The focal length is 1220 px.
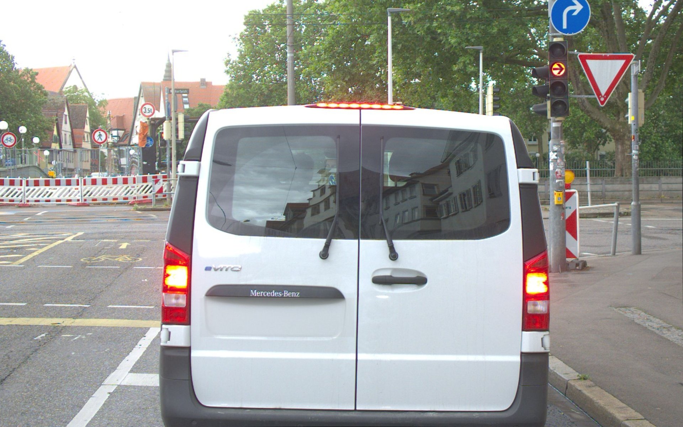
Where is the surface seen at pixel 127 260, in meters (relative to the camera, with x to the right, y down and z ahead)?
(-3.34, 0.80, 19.25)

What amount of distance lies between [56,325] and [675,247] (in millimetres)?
15049

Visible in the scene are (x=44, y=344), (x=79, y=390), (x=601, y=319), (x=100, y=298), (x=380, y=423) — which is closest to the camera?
(x=380, y=423)

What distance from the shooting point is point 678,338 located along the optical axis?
446 inches

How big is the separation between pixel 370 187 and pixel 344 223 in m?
0.21

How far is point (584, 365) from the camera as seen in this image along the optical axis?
370 inches

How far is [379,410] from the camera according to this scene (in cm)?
549

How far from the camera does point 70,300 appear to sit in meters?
14.0

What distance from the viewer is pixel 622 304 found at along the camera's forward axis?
13.9 metres

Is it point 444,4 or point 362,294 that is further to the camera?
point 444,4

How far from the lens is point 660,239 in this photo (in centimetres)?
2503

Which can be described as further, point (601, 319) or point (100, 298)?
point (100, 298)

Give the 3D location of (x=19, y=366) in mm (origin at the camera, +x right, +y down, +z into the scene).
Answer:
(-2506, 1225, 9564)

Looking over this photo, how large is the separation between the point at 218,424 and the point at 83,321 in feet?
23.6

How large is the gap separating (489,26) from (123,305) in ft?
98.7

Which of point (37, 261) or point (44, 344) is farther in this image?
point (37, 261)

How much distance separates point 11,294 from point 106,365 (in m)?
5.08

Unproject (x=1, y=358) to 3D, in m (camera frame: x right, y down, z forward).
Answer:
(-2.77, 1.22, 9.98)

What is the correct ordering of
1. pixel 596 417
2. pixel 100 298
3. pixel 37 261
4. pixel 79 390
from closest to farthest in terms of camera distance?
pixel 596 417 < pixel 79 390 < pixel 100 298 < pixel 37 261

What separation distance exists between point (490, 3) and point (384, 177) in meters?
36.9

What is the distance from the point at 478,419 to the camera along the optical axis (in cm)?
550

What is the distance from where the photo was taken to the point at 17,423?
7606 millimetres

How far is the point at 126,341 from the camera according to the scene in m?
11.1
